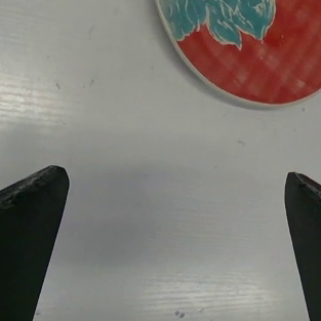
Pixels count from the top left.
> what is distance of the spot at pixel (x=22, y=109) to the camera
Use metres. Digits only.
0.303
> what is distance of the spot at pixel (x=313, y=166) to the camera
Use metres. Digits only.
0.395
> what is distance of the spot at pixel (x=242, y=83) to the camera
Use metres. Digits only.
0.341
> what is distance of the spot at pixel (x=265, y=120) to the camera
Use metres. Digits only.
0.373
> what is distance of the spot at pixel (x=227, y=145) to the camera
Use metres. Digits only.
0.361
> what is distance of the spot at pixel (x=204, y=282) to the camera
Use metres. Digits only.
0.362
